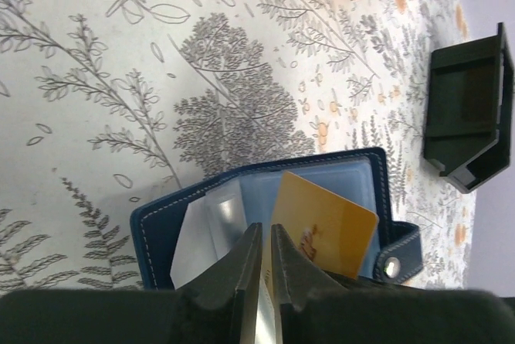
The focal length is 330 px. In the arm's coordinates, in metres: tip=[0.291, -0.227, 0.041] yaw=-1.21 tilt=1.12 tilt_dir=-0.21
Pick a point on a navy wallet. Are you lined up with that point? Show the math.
Navy wallet: at (337, 169)
Spot straight below the gripper: (214, 224)
Offset right in the image: about 0.037 m
Offset up in the image: about 0.028 m
Image right, in the arm's axes = (cos(yaw), sin(yaw)) = (cos(-1.21), sin(-1.21)) = (0.353, -0.936)
Image up, in the arm's axes = (-sin(yaw), cos(yaw)) = (0.936, 0.353)
Move = offset right * image right + offset up * image up = 0.037 * (0.353, -0.936) + 0.028 * (0.936, 0.353) = (0.039, -0.025) m
Goal = tip + move = (0.291, -0.227) + (0.039, -0.025) = (0.330, -0.252) m
Distance to move = sqrt(0.039^2 + (-0.025)^2) = 0.046 m
Lined up (within 0.02 m)? 0.046 >= 0.02, so no
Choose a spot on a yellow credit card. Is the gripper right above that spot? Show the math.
Yellow credit card: at (330, 226)
Spot straight below the gripper: (214, 224)
Offset right in the image: about 0.014 m
Offset up in the image: about 0.002 m
Image right, in the arm's axes = (cos(yaw), sin(yaw)) = (cos(-1.21), sin(-1.21)) = (0.353, -0.936)
Image up, in the arm's axes = (-sin(yaw), cos(yaw)) = (0.936, 0.353)
Move = offset right * image right + offset up * image up = 0.014 * (0.353, -0.936) + 0.002 * (0.936, 0.353) = (0.007, -0.012) m
Goal = tip + move = (0.291, -0.227) + (0.007, -0.012) = (0.298, -0.239) m
Distance to move = sqrt(0.007^2 + (-0.012)^2) = 0.014 m
Lined up (within 0.02 m)? 0.014 < 0.02, so yes
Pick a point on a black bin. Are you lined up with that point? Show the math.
Black bin: at (466, 147)
Spot straight below the gripper: (214, 224)
Offset right in the image: about 0.321 m
Offset up in the image: about 0.064 m
Image right, in the arm's axes = (cos(yaw), sin(yaw)) = (cos(-1.21), sin(-1.21)) = (0.353, -0.936)
Image up, in the arm's axes = (-sin(yaw), cos(yaw)) = (0.936, 0.353)
Move = offset right * image right + offset up * image up = 0.321 * (0.353, -0.936) + 0.064 * (0.936, 0.353) = (0.173, -0.278) m
Goal = tip + move = (0.291, -0.227) + (0.173, -0.278) = (0.464, -0.505) m
Distance to move = sqrt(0.173^2 + (-0.278)^2) = 0.327 m
Lined up (within 0.02 m)? 0.327 >= 0.02, so no
